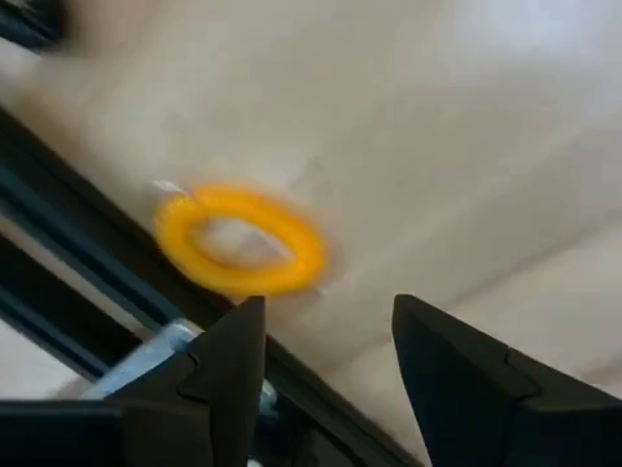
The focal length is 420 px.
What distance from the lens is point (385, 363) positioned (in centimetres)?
18.2

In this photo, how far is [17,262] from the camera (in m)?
0.165

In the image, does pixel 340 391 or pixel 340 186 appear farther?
pixel 340 391

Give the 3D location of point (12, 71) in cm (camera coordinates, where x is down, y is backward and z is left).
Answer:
(-5.4, -13.6, 10.1)

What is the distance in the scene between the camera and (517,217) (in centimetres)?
14.0

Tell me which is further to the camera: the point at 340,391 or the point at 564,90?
the point at 340,391

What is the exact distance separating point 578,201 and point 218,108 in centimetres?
11.8

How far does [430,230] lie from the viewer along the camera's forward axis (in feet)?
0.483

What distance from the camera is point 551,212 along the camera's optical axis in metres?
0.138

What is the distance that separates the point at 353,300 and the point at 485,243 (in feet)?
0.174

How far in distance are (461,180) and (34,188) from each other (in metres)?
0.144

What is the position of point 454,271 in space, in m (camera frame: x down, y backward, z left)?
(0.014, -0.154, -0.052)

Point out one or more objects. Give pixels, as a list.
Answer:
- orange ring (241, 240)

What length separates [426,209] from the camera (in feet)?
0.470

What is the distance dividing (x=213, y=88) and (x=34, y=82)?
0.063 m

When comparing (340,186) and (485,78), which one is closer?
(485,78)

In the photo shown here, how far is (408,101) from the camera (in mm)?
126

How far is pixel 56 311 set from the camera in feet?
0.551
